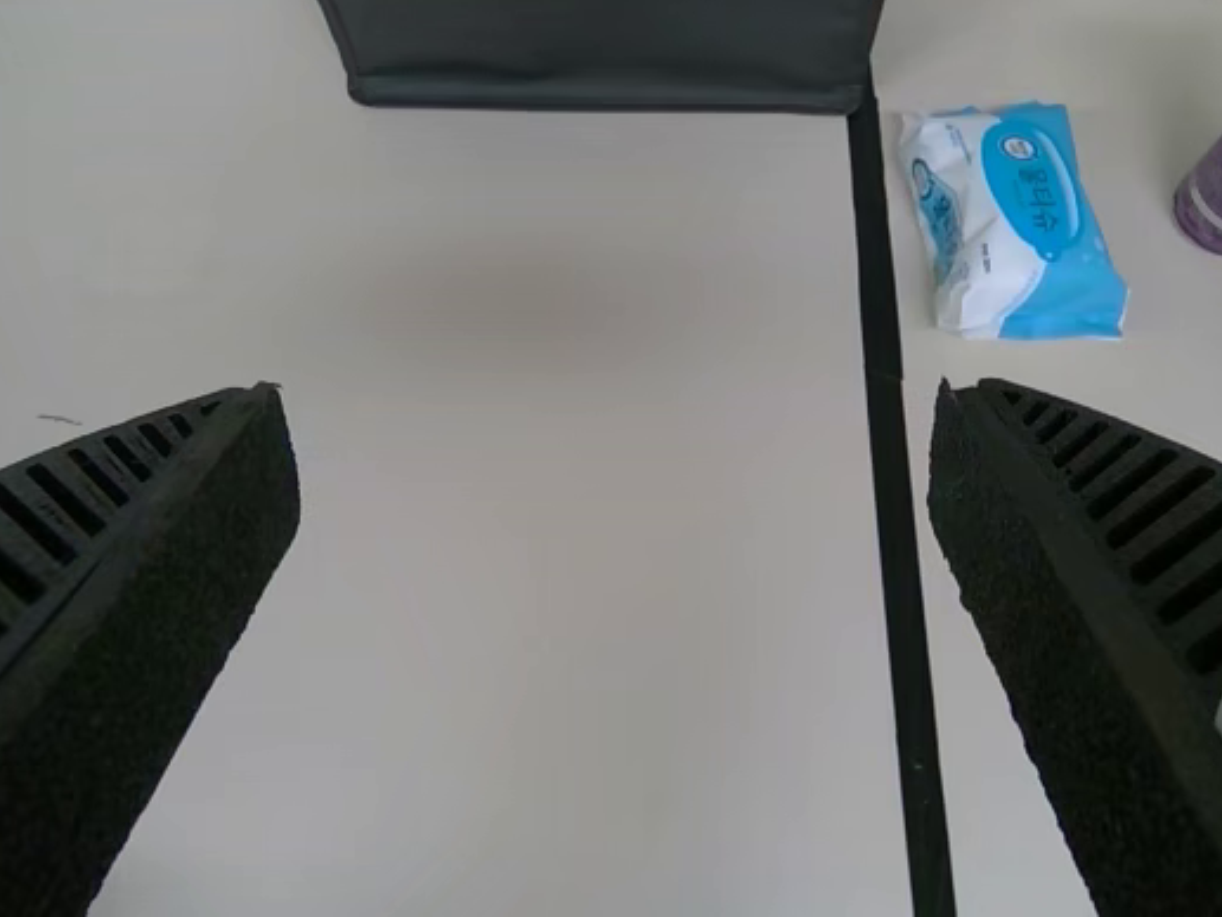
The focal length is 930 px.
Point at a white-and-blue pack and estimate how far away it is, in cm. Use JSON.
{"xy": [1012, 232], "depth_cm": 44.2}
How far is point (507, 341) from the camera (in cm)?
47.6
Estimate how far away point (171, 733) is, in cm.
8.4
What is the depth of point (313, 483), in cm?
44.3
